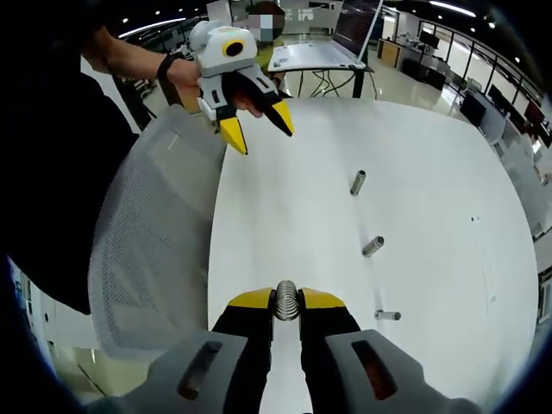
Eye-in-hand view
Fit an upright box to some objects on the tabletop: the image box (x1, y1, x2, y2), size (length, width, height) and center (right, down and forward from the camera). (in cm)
- metal cylinder: [374, 310, 401, 321]; [1.6, 1.2, 5.8]; [14.6, 14.6, 18.0] cm
- metal cylinder: [362, 235, 385, 258]; [1.5, 1.3, 5.7]; [13.7, 6.0, 23.2] cm
- metal cylinder: [350, 170, 366, 196]; [1.8, 1.6, 5.6]; [13.9, -3.9, 29.0] cm

